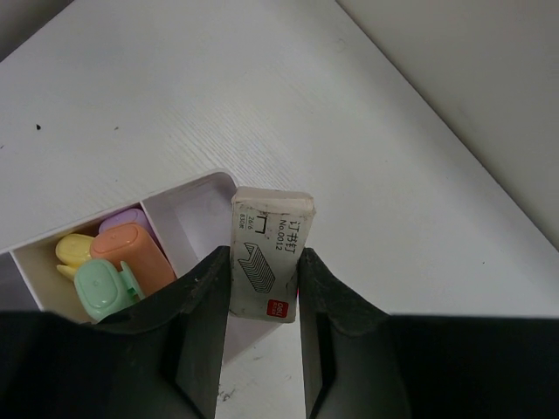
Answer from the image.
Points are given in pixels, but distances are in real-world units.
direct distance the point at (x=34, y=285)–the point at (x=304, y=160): 0.194 metres
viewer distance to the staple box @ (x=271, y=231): 0.122 metres
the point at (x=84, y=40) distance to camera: 0.249 metres
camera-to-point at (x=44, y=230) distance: 0.242 metres
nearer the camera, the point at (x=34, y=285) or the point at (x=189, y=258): The point at (x=34, y=285)
